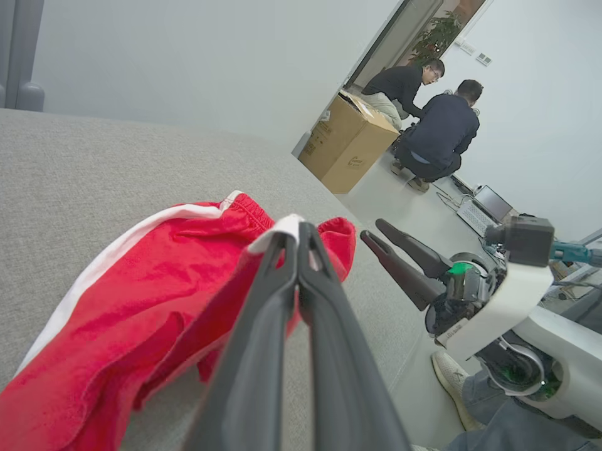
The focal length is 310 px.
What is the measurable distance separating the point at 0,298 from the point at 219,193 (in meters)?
0.25

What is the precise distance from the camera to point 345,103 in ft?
3.89

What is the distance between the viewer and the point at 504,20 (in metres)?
3.00

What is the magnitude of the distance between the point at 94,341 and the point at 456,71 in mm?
4003

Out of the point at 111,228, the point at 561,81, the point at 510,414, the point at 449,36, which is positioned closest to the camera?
the point at 111,228

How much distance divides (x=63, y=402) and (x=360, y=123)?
1.19 meters

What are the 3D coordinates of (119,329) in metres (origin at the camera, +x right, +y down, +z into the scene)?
(-0.112, 0.064, 0.182)

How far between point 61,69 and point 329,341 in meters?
0.72

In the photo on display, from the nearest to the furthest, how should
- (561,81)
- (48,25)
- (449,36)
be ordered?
(48,25)
(561,81)
(449,36)

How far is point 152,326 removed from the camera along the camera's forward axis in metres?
0.19

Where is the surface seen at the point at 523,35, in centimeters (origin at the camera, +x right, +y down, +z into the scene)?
(218.2, -186.2, 292.7)

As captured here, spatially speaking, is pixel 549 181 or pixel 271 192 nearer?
pixel 271 192

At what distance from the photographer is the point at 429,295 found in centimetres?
24.3

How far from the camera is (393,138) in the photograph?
55.37 inches

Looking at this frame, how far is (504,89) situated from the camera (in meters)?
3.08

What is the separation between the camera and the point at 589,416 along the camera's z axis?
20.6 centimetres

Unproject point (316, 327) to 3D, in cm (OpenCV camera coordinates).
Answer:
(0.3, 2.3, 7.0)

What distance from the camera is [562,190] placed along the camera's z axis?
294.2 cm

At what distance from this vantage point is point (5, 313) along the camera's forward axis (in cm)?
17.4

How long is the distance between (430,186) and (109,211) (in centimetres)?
287.0

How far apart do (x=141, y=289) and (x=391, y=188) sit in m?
2.13

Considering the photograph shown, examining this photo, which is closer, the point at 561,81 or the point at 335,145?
the point at 335,145

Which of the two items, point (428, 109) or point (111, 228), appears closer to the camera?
point (111, 228)
